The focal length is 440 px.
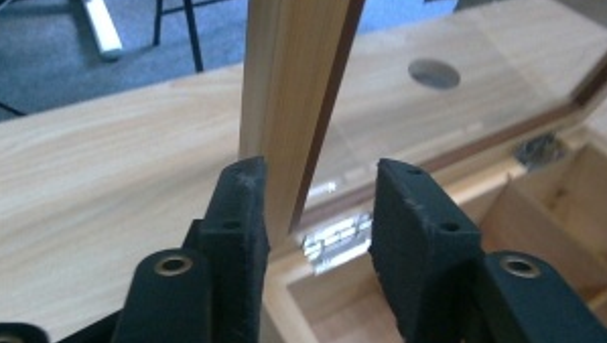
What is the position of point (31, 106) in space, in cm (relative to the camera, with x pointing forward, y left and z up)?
(120.8, 77.1, 18.4)

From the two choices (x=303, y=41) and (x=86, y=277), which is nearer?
(x=303, y=41)

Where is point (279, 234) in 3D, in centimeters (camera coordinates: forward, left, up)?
(18.4, 1.0, -2.6)

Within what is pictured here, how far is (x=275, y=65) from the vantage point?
0.123 metres

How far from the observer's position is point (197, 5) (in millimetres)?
1430

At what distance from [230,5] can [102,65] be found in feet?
1.813

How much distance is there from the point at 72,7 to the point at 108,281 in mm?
1638

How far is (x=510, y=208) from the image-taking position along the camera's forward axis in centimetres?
24.1

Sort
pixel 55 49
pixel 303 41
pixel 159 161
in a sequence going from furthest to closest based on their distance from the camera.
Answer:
pixel 55 49 → pixel 159 161 → pixel 303 41

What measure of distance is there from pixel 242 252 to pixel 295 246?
119mm

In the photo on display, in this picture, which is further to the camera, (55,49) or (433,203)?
(55,49)

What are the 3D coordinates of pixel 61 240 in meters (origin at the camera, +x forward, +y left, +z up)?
(0.268, 0.152, -0.043)

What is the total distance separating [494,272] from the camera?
7.0 centimetres

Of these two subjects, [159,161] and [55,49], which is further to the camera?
[55,49]

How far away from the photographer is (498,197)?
0.244 m

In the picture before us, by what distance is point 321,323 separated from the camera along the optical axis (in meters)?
0.244

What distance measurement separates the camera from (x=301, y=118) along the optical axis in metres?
0.140

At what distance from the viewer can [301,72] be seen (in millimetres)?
127

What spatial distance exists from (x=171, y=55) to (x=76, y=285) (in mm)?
1285

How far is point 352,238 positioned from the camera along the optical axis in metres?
0.205

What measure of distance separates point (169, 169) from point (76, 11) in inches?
60.45

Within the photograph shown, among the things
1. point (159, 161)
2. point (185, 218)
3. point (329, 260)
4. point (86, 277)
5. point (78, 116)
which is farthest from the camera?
point (78, 116)

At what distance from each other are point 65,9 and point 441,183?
172.4 cm
